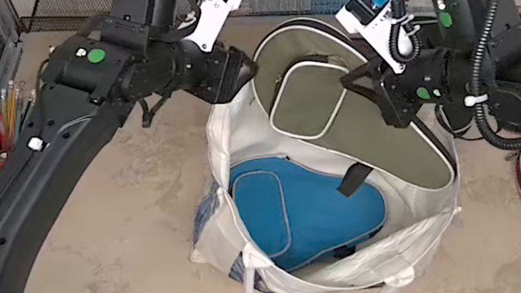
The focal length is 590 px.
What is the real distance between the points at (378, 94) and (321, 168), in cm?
38.8
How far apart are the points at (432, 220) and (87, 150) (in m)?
0.420
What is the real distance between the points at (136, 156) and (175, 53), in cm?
44.5
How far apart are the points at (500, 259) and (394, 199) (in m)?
0.180
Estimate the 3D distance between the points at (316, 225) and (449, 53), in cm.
40.7
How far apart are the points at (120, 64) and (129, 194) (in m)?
0.523
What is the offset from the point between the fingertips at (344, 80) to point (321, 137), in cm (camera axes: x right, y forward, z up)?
-2.2, 6.7, -7.6
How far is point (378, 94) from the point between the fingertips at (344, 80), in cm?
10.7
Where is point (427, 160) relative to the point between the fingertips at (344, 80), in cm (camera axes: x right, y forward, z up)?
9.3, -2.4, -9.3
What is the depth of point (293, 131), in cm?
77.2
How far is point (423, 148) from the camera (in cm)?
68.4
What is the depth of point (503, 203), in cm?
96.5
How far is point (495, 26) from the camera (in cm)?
49.9
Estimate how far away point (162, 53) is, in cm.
61.9
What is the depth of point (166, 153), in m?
1.033
